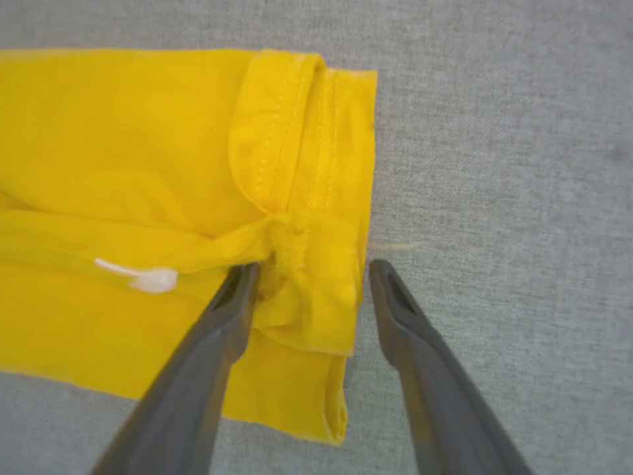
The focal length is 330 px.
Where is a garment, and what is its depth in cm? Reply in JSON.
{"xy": [179, 160], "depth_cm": 11.0}
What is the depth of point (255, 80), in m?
0.099
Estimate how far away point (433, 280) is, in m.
0.107
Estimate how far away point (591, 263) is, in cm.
10.1
